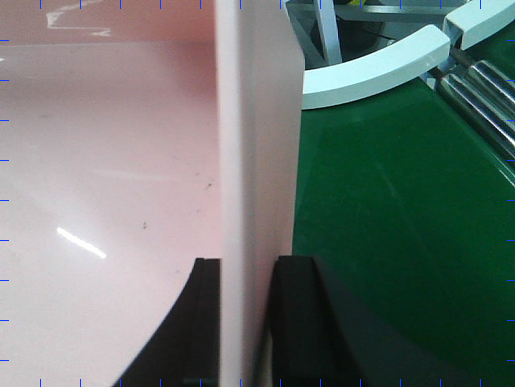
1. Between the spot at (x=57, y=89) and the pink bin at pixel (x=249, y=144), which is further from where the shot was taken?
the spot at (x=57, y=89)
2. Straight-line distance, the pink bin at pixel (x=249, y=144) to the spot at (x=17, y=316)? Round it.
19cm
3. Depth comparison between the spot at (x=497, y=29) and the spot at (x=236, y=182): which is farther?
the spot at (x=497, y=29)
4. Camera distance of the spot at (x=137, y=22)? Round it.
20cm
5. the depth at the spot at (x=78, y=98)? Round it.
22cm
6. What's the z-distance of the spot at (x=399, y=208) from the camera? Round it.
42cm
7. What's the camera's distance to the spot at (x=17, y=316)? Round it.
21cm
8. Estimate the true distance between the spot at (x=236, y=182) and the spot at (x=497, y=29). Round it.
57cm
